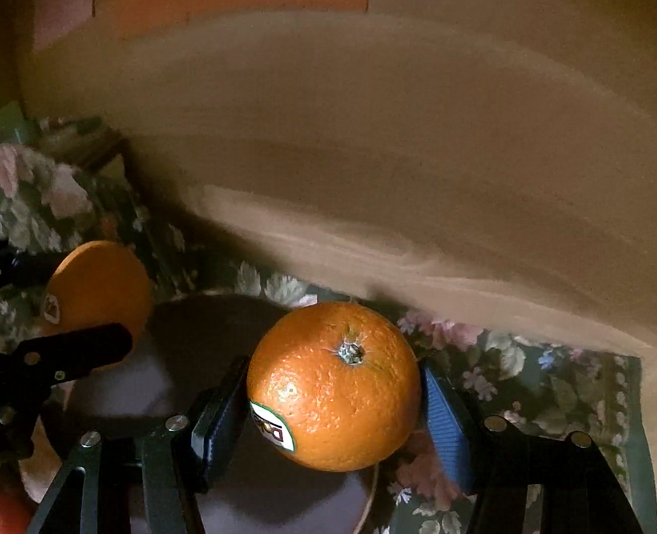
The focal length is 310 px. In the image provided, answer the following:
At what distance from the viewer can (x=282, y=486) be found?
0.131 metres

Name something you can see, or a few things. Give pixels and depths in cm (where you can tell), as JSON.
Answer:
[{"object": "red tomato", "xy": [0, 520]}, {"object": "floral cloth", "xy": [518, 386], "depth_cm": 18.0}, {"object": "wooden back wall", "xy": [392, 154], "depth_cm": 17.1}]

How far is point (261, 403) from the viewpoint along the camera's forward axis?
0.288ft

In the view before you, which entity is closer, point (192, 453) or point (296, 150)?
point (192, 453)

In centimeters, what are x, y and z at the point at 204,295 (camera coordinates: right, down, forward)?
(-8.6, 1.9, 20.5)

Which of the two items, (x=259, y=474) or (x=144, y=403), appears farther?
(x=144, y=403)

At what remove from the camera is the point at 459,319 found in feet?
0.729

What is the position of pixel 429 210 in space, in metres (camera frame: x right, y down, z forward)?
(0.063, -0.036, 0.186)

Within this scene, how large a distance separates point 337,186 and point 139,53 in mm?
193

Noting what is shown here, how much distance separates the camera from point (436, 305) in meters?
0.225

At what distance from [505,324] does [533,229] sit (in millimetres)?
85

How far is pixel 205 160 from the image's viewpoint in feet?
0.714

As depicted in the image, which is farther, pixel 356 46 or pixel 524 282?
pixel 524 282

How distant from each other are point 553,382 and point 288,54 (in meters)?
0.283

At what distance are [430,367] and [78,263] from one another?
0.152m

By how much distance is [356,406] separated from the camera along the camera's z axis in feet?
0.271

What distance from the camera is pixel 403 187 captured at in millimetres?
183

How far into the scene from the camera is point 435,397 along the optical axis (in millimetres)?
89
